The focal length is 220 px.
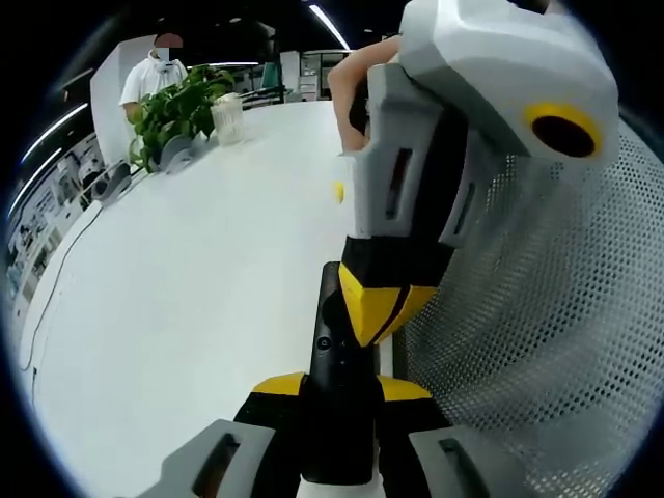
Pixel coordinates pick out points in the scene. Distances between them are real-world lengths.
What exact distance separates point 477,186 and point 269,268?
0.546 feet

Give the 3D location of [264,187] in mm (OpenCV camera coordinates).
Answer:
(-113, -116, 281)

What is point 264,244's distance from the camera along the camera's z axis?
0.666 feet

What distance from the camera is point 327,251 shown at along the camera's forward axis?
19.7cm

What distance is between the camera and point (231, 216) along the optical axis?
0.24 metres

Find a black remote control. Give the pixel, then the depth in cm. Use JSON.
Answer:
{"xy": [337, 358], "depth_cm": 12.1}

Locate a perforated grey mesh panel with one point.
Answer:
(540, 342)

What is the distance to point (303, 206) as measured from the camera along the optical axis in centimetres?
24.5

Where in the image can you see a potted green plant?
(176, 109)

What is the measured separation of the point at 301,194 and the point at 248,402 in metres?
0.24

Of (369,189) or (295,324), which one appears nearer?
(369,189)

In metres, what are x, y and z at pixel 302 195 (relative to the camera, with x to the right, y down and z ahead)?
(-0.052, -0.092, 0.262)

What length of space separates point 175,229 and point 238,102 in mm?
380

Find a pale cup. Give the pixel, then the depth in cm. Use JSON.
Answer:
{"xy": [227, 114], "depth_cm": 37.2}

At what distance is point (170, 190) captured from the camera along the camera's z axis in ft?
1.02

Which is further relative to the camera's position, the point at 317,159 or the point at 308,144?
the point at 308,144

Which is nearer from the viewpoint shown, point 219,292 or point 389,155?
point 389,155

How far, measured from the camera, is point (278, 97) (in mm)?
1384

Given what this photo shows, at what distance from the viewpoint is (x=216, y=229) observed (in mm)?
220

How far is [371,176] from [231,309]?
0.471ft

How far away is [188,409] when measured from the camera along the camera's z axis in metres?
0.10
